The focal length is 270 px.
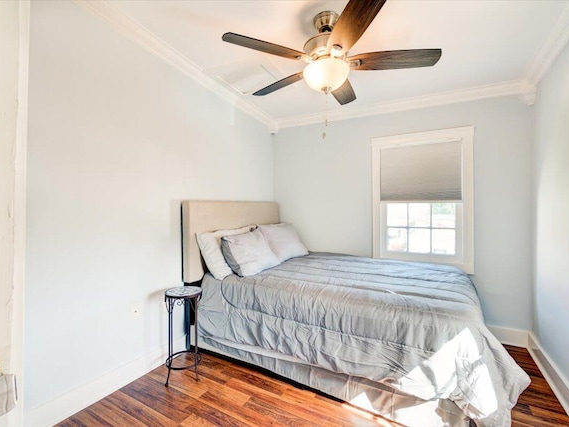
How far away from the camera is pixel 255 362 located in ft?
6.90

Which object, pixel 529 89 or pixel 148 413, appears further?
pixel 529 89

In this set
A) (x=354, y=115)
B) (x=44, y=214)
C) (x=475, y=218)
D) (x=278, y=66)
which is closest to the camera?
(x=44, y=214)

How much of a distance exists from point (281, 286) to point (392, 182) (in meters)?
1.95

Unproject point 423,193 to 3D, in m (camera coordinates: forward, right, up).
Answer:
(3.08, 1.55, 0.22)

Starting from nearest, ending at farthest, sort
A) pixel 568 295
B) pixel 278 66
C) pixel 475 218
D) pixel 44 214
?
pixel 44 214
pixel 568 295
pixel 278 66
pixel 475 218

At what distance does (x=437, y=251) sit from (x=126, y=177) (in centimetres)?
311

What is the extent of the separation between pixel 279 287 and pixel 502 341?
2.39 meters

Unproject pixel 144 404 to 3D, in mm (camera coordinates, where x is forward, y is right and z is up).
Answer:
(1738, -912, -1241)

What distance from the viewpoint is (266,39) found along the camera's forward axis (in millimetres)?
2029

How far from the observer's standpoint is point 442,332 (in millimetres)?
1530

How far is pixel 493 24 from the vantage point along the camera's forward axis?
1903 millimetres

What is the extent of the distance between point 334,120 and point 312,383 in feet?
9.56

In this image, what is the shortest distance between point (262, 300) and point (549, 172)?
2.46 metres

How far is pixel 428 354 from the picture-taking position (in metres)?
1.53

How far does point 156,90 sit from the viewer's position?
2170 mm

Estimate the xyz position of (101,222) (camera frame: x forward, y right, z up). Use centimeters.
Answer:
(179, -123, -6)

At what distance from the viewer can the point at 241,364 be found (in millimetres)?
2204

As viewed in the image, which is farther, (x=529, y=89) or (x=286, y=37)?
(x=529, y=89)

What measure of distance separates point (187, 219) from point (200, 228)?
16 centimetres

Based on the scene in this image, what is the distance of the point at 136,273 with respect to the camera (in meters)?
2.02

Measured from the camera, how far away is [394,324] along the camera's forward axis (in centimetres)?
165

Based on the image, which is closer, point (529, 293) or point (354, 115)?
point (529, 293)
